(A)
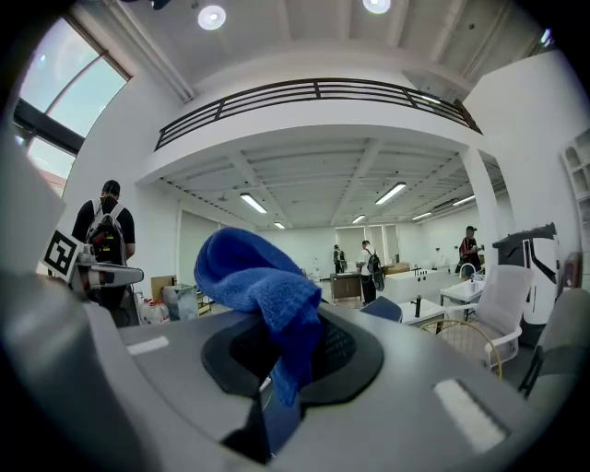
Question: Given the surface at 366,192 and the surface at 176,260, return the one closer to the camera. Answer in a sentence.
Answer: Of the surface at 176,260 and the surface at 366,192, the one nearer the lens is the surface at 176,260.

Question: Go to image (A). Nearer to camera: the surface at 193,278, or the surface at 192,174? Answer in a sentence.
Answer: Comparing the surface at 193,278 and the surface at 192,174, the smaller distance from the camera belongs to the surface at 192,174.

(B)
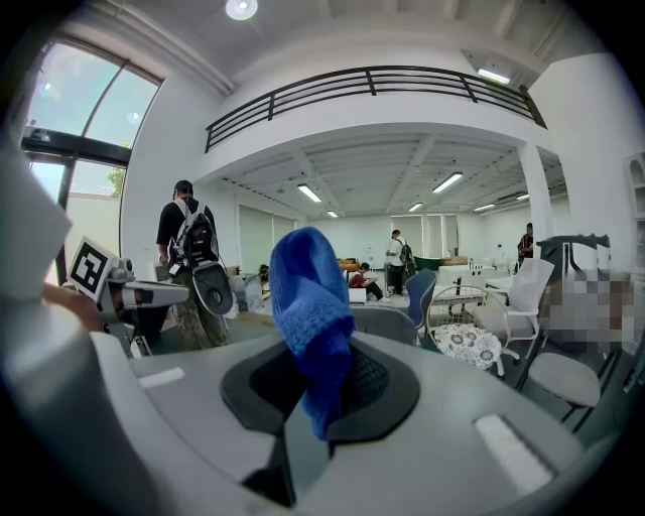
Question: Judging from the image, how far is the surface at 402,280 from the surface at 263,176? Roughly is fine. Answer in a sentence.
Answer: The straight-line distance between the surface at 402,280 and the surface at 263,176 is 4.3 m.

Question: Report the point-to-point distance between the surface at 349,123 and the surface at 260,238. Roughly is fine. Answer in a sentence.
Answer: Measured in 3D, the distance from the surface at 349,123 to the surface at 260,238 is 3.9 m.

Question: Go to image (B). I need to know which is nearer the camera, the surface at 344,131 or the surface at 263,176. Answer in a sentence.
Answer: Between the surface at 344,131 and the surface at 263,176, the one that comes first in depth is the surface at 344,131.

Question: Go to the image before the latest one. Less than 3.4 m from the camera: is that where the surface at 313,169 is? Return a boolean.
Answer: true

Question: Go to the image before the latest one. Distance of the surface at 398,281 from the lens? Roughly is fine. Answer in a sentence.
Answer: The estimated depth of the surface at 398,281 from the camera is 3.0 m.

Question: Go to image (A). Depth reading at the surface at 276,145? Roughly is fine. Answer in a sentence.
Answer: The range from the camera to the surface at 276,145 is 1.8 m.

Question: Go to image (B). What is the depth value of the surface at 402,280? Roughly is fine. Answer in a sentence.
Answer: The depth of the surface at 402,280 is 3.9 m.

